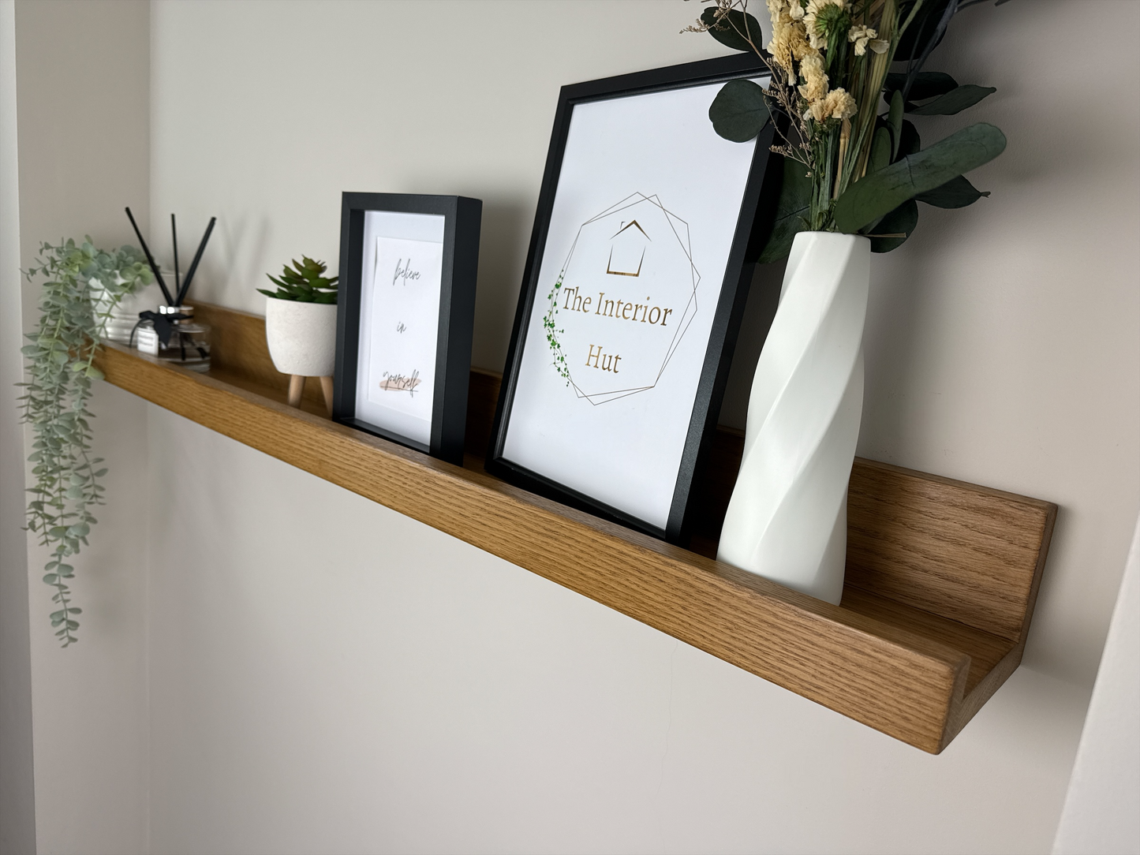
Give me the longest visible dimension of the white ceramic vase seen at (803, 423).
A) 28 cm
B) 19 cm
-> A)
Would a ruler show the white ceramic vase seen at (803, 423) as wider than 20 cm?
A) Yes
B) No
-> B)
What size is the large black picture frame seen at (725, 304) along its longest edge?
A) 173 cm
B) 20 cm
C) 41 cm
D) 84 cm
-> C)
